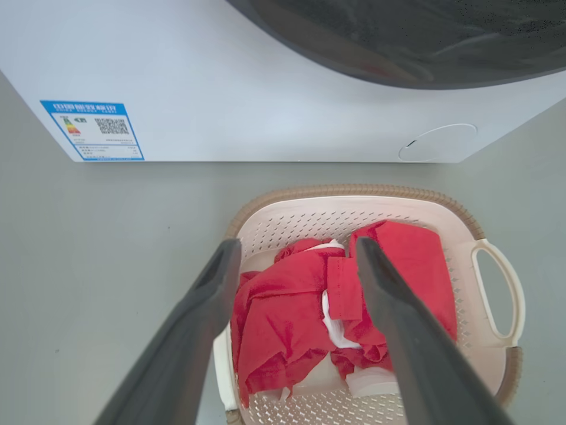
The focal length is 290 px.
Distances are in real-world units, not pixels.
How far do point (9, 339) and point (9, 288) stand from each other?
5.2 centimetres

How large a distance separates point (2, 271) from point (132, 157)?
0.600ft

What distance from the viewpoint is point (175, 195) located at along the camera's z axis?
382mm

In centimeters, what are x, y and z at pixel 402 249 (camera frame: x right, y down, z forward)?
(13.4, 4.2, 31.3)

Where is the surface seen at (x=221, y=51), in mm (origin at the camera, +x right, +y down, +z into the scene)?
(-47, -125, 220)

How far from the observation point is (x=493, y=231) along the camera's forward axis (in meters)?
0.476

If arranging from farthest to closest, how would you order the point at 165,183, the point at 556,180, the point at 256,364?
the point at 556,180 → the point at 165,183 → the point at 256,364

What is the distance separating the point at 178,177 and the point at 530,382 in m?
0.599

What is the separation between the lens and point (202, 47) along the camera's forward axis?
21.6cm

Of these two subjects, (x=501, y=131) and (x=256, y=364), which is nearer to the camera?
(x=256, y=364)

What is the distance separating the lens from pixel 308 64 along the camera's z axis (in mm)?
241

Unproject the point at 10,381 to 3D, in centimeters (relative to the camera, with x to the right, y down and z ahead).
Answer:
(-27.4, 17.0, 29.4)

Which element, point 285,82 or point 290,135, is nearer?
point 285,82

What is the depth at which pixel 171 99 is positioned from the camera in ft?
0.882

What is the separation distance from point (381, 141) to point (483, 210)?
26.0 centimetres

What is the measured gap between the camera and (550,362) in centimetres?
41.9

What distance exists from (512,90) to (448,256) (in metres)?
0.209

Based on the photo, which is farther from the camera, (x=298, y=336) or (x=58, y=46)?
(x=298, y=336)

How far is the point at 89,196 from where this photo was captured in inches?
14.21

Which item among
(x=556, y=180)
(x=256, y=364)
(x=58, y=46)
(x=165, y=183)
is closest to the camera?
(x=58, y=46)

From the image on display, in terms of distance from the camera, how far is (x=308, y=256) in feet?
1.040

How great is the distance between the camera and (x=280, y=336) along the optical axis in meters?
0.295

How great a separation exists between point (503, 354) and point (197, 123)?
402mm
